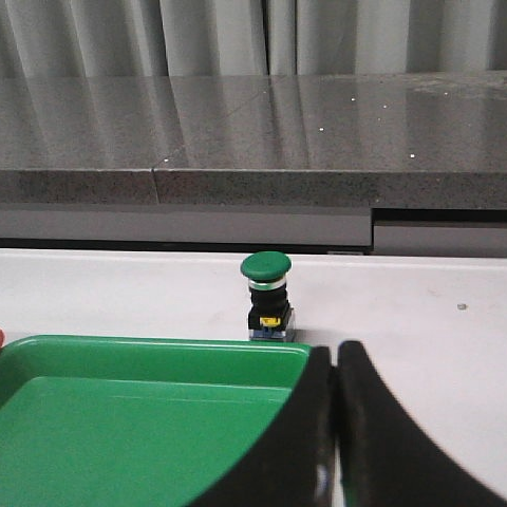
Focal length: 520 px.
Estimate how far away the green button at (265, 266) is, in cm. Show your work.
Physical span ≈ 3.7 cm
Edge pixels: (241, 266), (290, 266)
Span in pixels = 290 - 241 = 49 px
Depth = focal length × physical span / span in pixels = 520 × 3.7 / 49 = 39.3 cm
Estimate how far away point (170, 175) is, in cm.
53.2
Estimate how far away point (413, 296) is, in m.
0.485
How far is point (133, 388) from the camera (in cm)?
38.4
